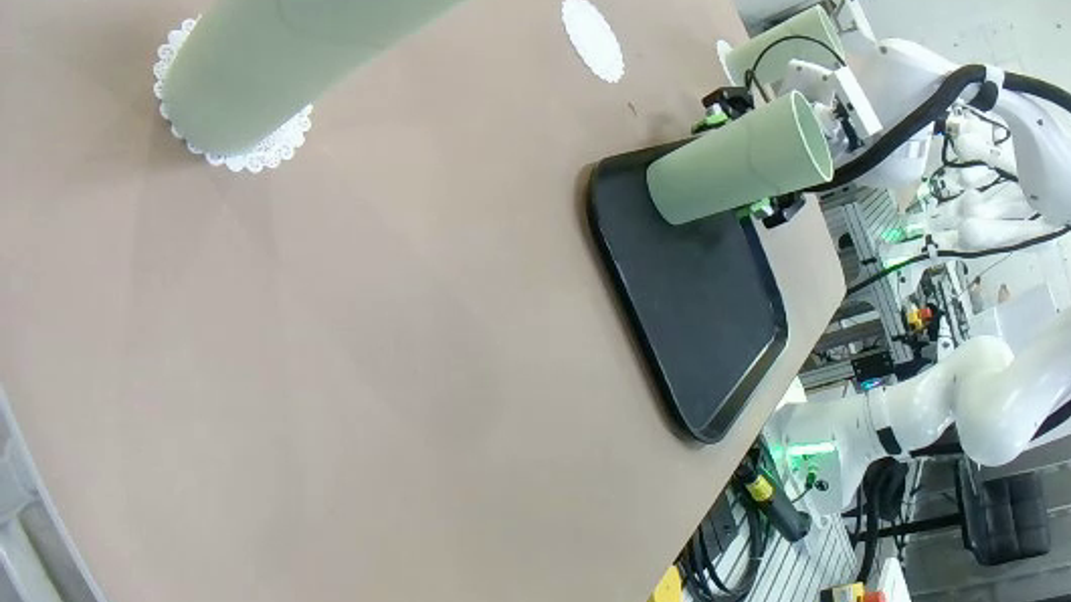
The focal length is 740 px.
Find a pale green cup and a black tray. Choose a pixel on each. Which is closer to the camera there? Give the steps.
Pale green cup: at (770, 152), depth ≈ 58.2 cm
Black tray: at (698, 287), depth ≈ 70.8 cm
Depths: 58.2 < 70.8
Closer: pale green cup
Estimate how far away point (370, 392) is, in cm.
35.8
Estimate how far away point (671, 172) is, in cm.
64.3
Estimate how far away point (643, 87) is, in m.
0.718
